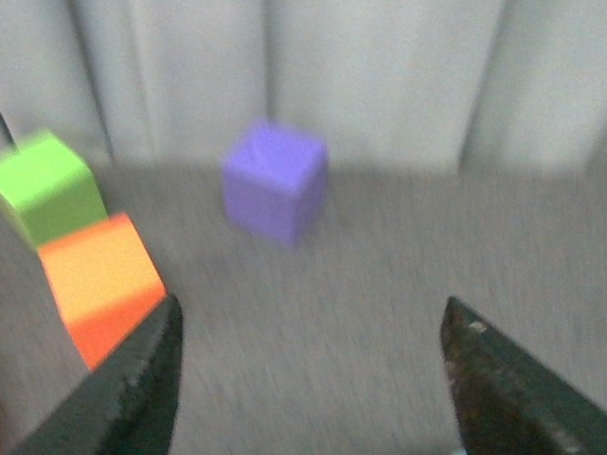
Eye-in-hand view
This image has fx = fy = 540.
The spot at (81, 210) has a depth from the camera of thirty-nine centimetres.
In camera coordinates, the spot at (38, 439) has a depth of six centimetres.
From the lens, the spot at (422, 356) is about thirty-eight centimetres away.
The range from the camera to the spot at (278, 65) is forty-one centimetres.
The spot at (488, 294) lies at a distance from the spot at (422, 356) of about eight centimetres.
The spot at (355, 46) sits thirty-nine centimetres from the camera.
